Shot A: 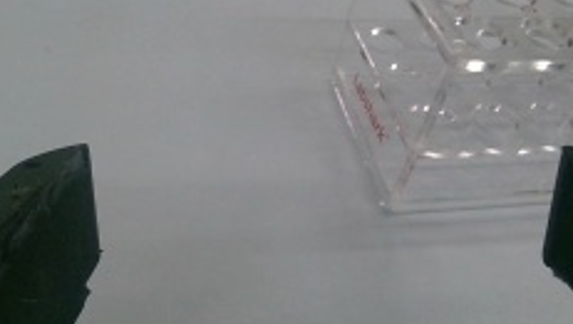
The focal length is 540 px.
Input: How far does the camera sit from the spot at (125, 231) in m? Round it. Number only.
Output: 0.18
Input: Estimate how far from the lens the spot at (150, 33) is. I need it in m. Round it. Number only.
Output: 0.26
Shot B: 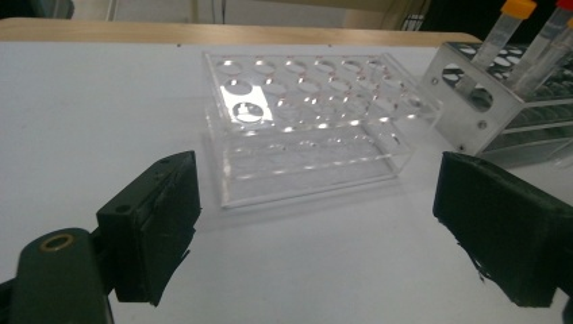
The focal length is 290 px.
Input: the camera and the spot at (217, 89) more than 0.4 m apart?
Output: No.
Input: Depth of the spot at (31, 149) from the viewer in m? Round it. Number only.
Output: 0.21
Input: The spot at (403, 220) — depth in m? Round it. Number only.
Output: 0.22
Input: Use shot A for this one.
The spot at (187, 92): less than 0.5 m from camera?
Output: Yes.
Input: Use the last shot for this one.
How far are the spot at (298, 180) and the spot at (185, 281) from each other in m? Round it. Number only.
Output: 0.10
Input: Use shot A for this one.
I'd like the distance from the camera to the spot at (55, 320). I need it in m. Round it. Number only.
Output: 0.08
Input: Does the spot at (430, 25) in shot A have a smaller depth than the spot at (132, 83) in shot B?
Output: Yes.
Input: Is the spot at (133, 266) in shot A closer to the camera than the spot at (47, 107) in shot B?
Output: Yes.
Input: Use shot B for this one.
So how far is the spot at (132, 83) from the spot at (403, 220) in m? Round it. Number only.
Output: 0.27
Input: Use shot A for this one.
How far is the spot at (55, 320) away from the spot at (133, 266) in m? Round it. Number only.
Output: 0.10
